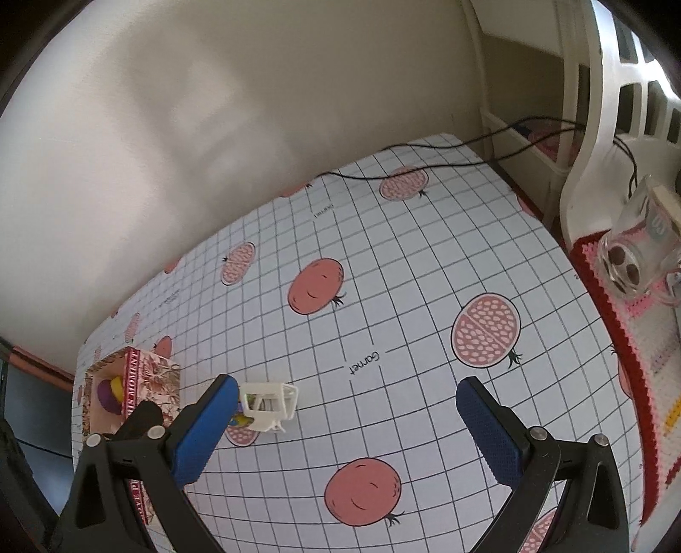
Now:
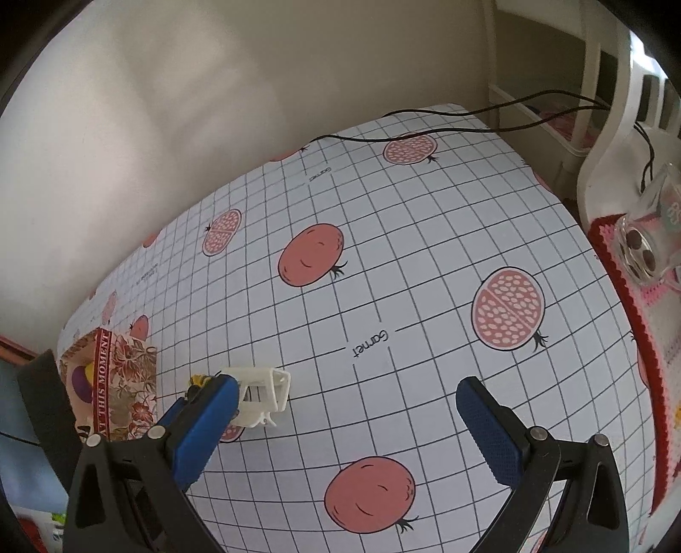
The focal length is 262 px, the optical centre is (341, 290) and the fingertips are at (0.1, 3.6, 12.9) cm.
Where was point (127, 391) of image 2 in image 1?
[154, 402]
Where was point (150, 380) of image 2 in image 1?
[174, 394]
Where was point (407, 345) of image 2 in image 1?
[395, 364]
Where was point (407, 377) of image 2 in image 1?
[395, 391]
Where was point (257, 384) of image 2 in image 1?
[270, 397]
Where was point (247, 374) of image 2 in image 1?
[261, 388]
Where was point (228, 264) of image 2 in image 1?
[244, 293]
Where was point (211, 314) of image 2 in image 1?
[230, 337]
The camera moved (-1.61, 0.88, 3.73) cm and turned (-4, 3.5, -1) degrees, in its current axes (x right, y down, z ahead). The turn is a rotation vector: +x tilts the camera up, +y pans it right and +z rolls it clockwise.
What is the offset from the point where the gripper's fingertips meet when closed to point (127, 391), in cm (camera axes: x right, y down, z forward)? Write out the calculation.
Same point in image 1: (154, 402)
Lens distortion: too large to triangulate
Estimated depth ≈ 20.0 cm
Right of the camera ≈ -23.7 cm
Down from the camera ≈ 11.2 cm
From the fingertips = (right, down, depth) − fingertips = (-23.7, 11.2, 20.0) − (0.1, 3.6, 12.9) = (-23.8, 7.6, 7.1) cm
Would closing now pinch that exact spot? no
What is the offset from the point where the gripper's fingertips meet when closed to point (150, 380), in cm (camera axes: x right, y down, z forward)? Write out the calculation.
Same point in image 1: (174, 394)
Lens distortion: too large to triangulate
Estimated depth ≈ 23.8 cm
Right of the camera ≈ -23.0 cm
Down from the camera ≈ 10.9 cm
From the fingertips = (right, down, depth) − fingertips = (-23.0, 10.9, 23.8) − (0.1, 3.6, 12.9) = (-23.1, 7.3, 10.9) cm
Would closing now pinch that exact spot? no
